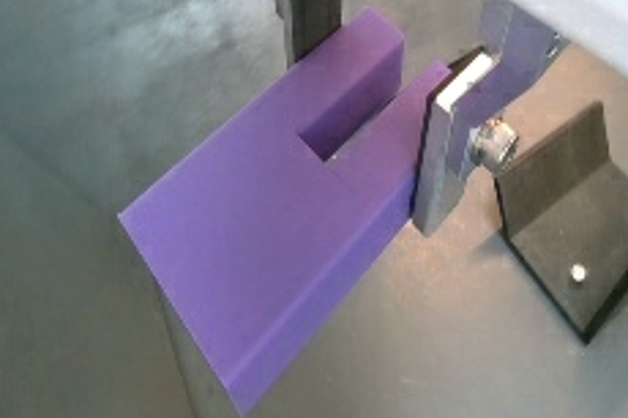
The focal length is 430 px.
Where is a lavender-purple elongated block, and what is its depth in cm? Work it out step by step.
Position in the image: (260, 233)
Edges: (181, 316), (434, 63)
Apparent size = sqrt((434 - 181)**2 + (316 - 63)**2) = 358 px
Physical size ~ 10.7 cm
Distance = focal length * physical size / apparent size = 430 * 10.7 / 358 = 12.9 cm
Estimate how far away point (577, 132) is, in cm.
34.7
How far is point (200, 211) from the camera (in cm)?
12.6
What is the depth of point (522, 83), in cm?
10.3
